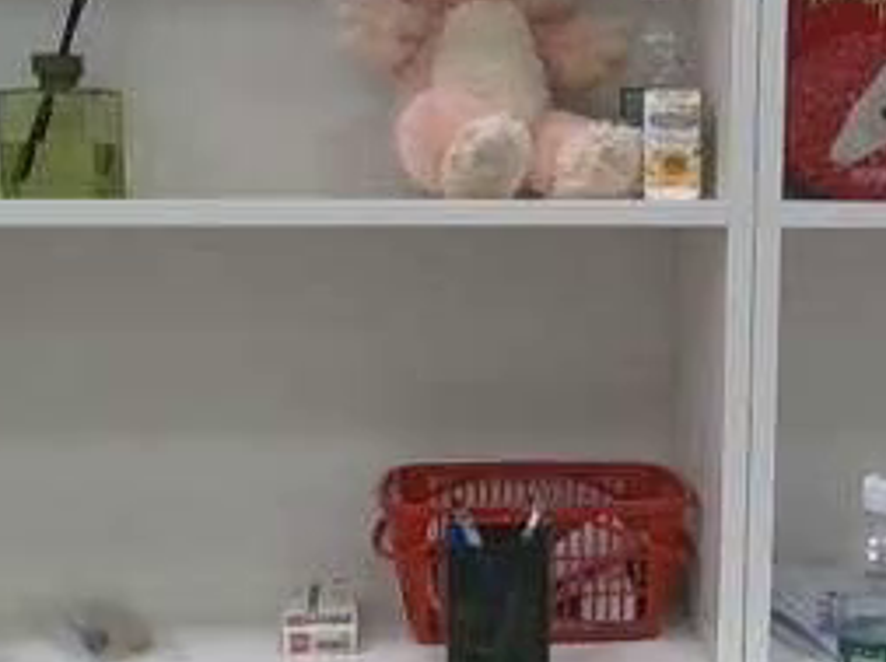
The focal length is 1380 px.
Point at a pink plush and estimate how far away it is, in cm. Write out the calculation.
Pixel: (467, 12)
Edges: (345, 33), (622, 25)
Size in pixels = sqrt((622 - 345)^2 + (33 - 25)^2) = 277 px
Actual size: about 21.8 cm
Depth = focal length * actual size / size in pixels = 1380 * 21.8 / 277 = 108.6 cm
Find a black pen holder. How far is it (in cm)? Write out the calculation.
Pixel: (499, 579)
Edges: (446, 612), (548, 612)
Size in pixels = 548 - 446 = 102 px
Actual size: about 7.0 cm
Depth = focal length * actual size / size in pixels = 1380 * 7.0 / 102 = 94.7 cm
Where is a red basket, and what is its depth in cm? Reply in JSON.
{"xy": [614, 520], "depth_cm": 106.0}
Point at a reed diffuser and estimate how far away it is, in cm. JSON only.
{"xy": [61, 141], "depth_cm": 110.2}
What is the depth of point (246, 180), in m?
1.179
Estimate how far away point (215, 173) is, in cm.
117.6
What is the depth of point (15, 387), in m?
1.188
